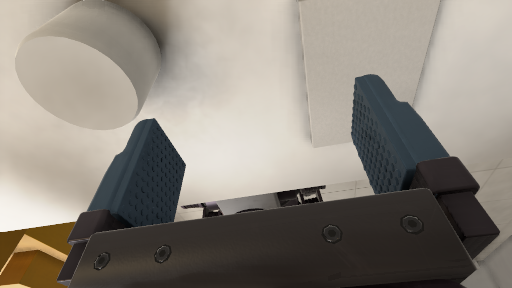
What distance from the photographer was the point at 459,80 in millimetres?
345

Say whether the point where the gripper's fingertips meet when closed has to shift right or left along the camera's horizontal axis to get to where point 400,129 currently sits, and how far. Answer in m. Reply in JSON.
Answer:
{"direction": "right", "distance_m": 0.047}

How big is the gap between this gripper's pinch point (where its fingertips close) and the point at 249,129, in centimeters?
27.0

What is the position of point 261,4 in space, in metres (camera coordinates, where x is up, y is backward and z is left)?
(0.150, -0.272, -0.006)

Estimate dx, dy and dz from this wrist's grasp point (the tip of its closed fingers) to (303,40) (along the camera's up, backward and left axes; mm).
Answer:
(105, -148, -51)

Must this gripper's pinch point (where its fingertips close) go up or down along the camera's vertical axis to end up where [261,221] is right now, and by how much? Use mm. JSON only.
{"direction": "down", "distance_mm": 29}

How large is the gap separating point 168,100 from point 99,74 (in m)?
0.127

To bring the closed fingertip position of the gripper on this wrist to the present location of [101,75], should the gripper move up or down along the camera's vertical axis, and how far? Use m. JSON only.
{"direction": "up", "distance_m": 0.054}

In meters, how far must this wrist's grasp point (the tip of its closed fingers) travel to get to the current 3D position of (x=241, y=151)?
0.308

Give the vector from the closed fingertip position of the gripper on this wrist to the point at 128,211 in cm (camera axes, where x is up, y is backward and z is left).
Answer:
(-3.4, 3.7, 4.8)

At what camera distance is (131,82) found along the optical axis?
0.784 ft

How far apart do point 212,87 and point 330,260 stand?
31.5 cm

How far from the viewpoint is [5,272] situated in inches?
39.94

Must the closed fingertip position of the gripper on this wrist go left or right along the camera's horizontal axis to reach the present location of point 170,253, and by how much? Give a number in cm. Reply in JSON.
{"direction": "left", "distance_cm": 2.3}

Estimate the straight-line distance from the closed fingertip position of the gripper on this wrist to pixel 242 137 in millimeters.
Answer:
283

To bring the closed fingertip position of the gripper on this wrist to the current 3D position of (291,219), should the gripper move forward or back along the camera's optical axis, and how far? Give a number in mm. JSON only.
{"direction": "back", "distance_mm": 67}

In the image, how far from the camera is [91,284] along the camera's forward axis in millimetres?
64

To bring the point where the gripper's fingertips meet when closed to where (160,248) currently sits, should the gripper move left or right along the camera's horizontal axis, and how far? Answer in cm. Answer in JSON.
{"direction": "left", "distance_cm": 2.6}

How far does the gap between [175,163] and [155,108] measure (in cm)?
25.9

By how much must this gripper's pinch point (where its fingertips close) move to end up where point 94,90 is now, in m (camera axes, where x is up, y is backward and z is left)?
(0.043, -0.113, 0.157)
